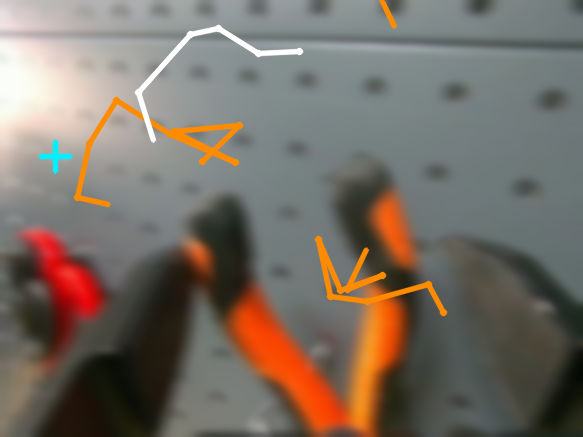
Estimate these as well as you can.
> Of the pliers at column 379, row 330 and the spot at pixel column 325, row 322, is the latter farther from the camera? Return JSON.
{"result": true}
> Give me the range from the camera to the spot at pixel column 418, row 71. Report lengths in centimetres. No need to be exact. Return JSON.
{"result_cm": 11}
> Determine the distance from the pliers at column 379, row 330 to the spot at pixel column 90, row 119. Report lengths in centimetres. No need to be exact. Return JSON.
{"result_cm": 18}
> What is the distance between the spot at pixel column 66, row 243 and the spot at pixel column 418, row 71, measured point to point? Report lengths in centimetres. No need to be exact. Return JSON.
{"result_cm": 21}
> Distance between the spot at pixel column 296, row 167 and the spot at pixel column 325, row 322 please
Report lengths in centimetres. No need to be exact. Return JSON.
{"result_cm": 6}
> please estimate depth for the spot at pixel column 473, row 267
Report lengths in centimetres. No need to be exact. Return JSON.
{"result_cm": 9}
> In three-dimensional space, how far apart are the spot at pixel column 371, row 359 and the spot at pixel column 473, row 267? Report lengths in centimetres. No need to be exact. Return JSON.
{"result_cm": 3}
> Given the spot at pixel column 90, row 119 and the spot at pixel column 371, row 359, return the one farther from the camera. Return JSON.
{"result": "spot at pixel column 90, row 119"}
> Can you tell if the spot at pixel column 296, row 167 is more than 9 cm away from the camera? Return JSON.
{"result": true}
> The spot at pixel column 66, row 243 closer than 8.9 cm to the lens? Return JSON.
{"result": false}
